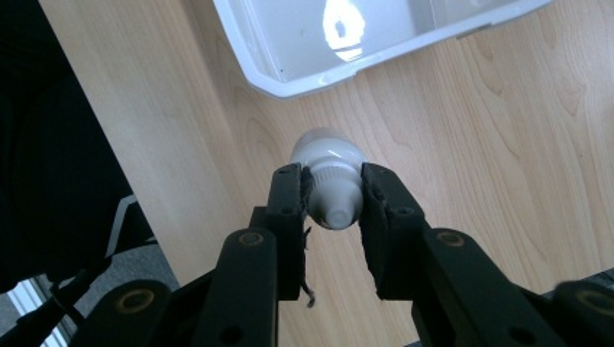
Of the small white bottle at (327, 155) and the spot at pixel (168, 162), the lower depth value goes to the small white bottle at (327, 155).
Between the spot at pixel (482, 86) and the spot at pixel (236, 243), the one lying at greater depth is the spot at pixel (482, 86).
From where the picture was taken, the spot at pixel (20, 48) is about three hundred fifty-seven millimetres away.
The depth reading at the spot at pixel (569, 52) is two hundred eighty-four millimetres.
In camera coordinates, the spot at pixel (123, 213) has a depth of three hundred seventy-nine millimetres.
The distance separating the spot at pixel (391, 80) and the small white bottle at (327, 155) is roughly one hundred ninety-five millimetres.
